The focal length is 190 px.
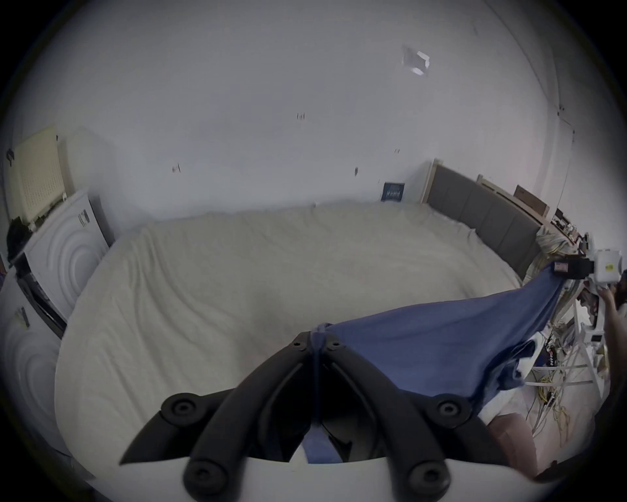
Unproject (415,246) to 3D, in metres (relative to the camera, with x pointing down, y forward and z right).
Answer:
(-0.022, 0.718, 0.432)

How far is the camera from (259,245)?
662mm

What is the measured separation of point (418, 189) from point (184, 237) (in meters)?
1.480

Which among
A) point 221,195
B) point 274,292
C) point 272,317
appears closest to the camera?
point 272,317

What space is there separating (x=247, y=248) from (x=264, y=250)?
6.5 cm

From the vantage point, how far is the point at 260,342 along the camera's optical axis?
0.386m

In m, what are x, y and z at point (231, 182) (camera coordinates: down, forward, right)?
(-0.356, 0.861, -0.427)

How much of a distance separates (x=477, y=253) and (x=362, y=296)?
69.3 cm

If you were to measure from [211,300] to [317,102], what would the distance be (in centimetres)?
95.6

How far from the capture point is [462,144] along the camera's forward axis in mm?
1010

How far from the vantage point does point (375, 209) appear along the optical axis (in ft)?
3.212

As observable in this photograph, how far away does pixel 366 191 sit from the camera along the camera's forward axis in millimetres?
1110

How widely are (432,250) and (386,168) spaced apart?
24.47 inches

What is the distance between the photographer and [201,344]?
35.4 cm

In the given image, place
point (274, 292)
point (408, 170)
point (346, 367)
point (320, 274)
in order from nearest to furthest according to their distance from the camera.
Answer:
point (346, 367) < point (274, 292) < point (320, 274) < point (408, 170)

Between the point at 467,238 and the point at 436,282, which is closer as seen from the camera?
the point at 436,282

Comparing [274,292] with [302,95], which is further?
[302,95]

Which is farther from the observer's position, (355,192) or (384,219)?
(355,192)

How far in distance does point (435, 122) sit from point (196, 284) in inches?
62.46

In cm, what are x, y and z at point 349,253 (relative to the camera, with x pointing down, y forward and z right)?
(0.6, 65.8, 12.6)

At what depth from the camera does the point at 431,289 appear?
0.535 metres

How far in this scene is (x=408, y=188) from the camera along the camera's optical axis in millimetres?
1170

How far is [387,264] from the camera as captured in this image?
0.619 meters
